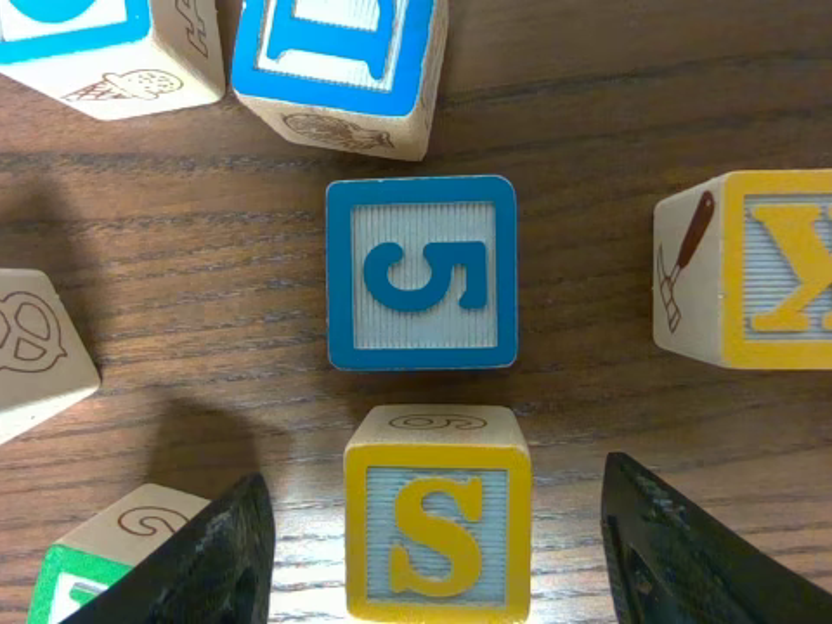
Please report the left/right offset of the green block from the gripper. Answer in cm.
The arm's lateral step to align the jaws with the green block is 5.7 centimetres to the left.

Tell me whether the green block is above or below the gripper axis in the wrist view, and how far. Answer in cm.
Measured in the wrist cam image, the green block's vertical distance from the end effector's aim line is 0.9 centimetres down.

